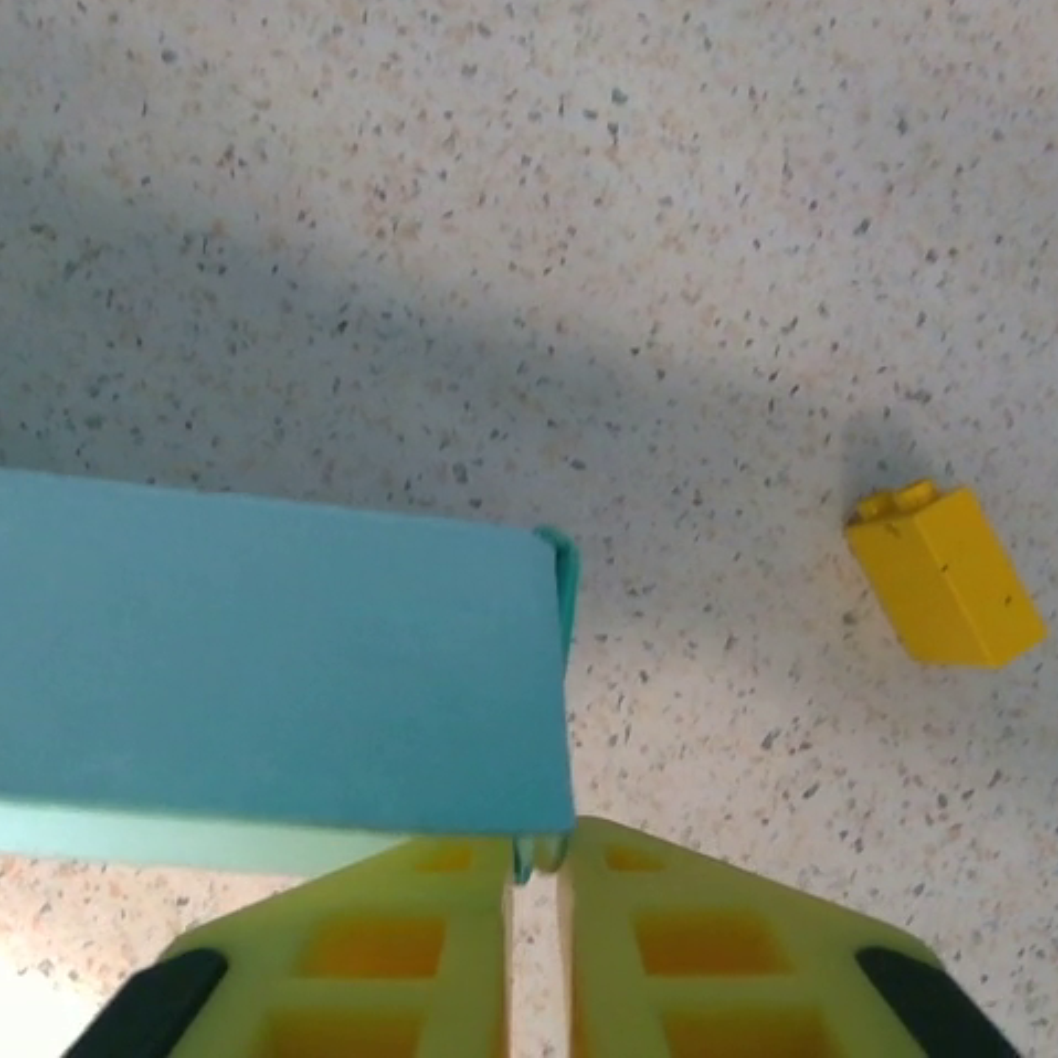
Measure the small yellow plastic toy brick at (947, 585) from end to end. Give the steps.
Physical span ≈ 4.3 cm
Endpoints: (896, 490), (990, 665)
Span in pixels = √((990 − 896)² + (665 − 490)²) = 199 px
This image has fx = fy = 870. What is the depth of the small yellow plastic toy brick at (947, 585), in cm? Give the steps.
Distance from the camera = focal length × physical span ÷ span in pixels = 870 × 4.3 ÷ 199 = 18.8 cm
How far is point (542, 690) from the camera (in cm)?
9.2
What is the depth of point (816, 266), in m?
0.22
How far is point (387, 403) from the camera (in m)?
0.20
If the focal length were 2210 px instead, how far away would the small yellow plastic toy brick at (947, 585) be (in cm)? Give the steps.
Distance from the camera = focal length × physical span ÷ span in pixels = 2210 × 4.3 ÷ 199 = 47.8 cm
